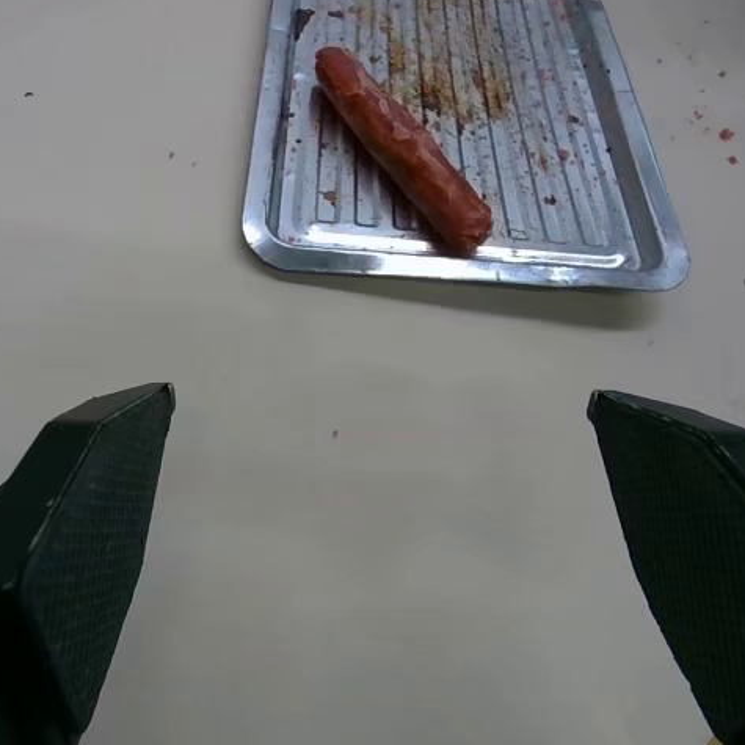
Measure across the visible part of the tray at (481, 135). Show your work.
Actual size ≈ 13.4 cm
Edges: (256, 127), (649, 142)
Size in pixels = √((649 − 256)² + (142 − 127)²) = 393 px
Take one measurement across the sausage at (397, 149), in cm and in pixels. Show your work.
Actual size ≈ 1.7 cm
Edges: (380, 163), (424, 128)
Size in pixels = √((424 − 380)² + (163 − 128)²) = 56 px
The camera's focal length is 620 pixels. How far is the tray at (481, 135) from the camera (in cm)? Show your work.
Depth = focal length × actual size ÷ size in pixels = 620 × 13.4 ÷ 393 = 21.1 cm
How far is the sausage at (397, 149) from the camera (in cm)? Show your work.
Depth = focal length × actual size ÷ size in pixels = 620 × 1.7 ÷ 56 = 18.8 cm
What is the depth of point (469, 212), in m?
0.173
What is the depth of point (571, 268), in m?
0.175
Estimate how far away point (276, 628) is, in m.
0.117
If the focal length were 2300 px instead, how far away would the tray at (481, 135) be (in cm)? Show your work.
Depth = focal length × actual size ÷ size in pixels = 2300 × 13.4 ÷ 393 = 78.4 cm
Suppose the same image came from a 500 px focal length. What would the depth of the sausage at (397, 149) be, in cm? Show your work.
Depth = focal length × actual size ÷ size in pixels = 500 × 1.7 ÷ 56 = 15.2 cm
